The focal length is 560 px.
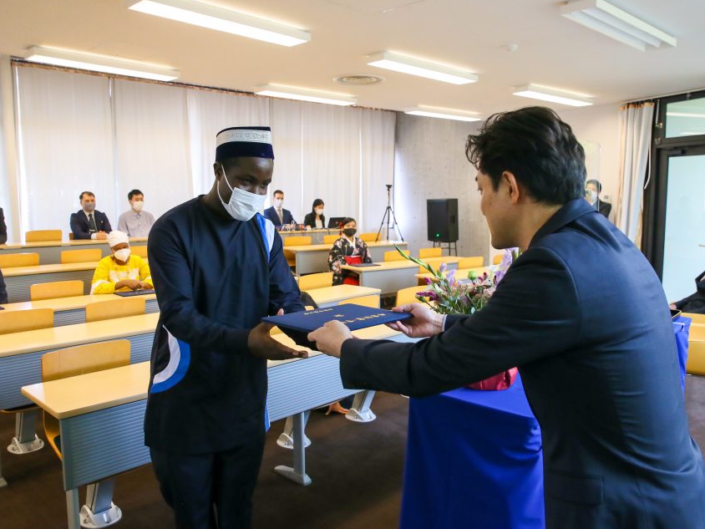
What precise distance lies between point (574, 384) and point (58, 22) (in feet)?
19.0

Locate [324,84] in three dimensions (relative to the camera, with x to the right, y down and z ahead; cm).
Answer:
(-39, -256, 804)

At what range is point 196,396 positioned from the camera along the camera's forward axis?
179cm

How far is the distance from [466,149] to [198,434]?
1196mm

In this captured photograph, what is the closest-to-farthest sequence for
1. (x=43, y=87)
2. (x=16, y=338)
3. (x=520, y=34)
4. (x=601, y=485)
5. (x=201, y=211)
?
(x=601, y=485)
(x=201, y=211)
(x=16, y=338)
(x=520, y=34)
(x=43, y=87)

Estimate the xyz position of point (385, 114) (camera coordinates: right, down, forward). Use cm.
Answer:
(77, -346, 1299)

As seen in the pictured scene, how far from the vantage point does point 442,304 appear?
234 cm

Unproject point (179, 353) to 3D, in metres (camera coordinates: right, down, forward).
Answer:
(-0.53, 0.27, 1.76)

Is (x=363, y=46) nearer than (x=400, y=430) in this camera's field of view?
No

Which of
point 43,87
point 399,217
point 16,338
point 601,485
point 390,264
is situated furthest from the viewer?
point 399,217

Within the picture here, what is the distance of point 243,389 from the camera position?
186cm

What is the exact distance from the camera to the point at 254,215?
74.4 inches

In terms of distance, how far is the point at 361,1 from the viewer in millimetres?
4478

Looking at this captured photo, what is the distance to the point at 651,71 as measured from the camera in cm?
684

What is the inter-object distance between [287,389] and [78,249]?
5205 mm

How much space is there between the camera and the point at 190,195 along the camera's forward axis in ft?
34.5

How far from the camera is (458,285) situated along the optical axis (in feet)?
7.83

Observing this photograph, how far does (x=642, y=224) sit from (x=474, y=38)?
495cm

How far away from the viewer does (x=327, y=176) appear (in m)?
12.2

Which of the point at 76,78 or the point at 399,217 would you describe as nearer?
the point at 76,78

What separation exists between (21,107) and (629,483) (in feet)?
32.2

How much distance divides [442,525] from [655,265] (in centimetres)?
805

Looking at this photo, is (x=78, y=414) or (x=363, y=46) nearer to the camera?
(x=78, y=414)
